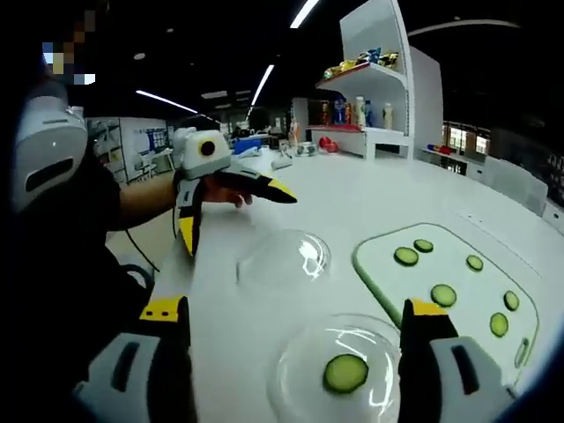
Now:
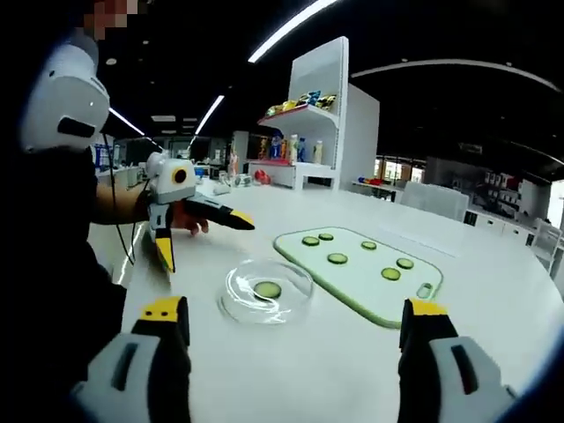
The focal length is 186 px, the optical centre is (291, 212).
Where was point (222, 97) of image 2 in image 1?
[272, 66]
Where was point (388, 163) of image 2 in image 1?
[452, 129]
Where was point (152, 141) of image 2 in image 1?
[206, 117]
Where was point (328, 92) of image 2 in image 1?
[388, 50]
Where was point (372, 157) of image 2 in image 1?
[439, 124]
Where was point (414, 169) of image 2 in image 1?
[479, 138]
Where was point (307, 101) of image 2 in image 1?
[367, 59]
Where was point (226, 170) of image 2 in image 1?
[287, 138]
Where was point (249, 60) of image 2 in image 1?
[292, 26]
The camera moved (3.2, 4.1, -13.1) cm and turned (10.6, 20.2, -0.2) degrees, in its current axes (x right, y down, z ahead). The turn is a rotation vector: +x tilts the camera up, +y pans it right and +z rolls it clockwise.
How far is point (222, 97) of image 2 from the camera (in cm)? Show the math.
Match in image 1: (272, 66)
Lens distortion: too large to triangulate
Depth ≈ 394.2 cm
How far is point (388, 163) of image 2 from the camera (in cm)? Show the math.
Match in image 1: (452, 129)
Lens distortion: too large to triangulate
Depth ≈ 524.1 cm
